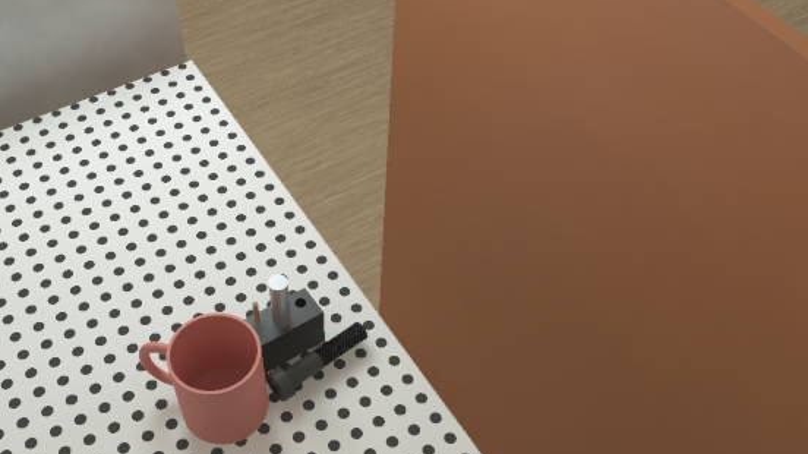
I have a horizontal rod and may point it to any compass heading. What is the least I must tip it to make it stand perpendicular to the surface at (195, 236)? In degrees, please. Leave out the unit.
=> 90
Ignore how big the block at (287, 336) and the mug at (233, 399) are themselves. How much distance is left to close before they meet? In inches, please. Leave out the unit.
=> 0.3
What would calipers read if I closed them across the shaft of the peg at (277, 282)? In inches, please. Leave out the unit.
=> 0.7
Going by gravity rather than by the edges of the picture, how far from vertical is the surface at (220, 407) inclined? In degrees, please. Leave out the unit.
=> 0
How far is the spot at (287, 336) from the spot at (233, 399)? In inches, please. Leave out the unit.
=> 4.0
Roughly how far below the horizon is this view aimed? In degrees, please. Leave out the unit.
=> 51
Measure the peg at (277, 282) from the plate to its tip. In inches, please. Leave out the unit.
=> 2.4
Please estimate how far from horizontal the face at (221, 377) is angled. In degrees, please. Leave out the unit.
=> 1
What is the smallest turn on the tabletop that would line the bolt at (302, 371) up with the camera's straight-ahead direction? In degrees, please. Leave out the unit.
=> 46
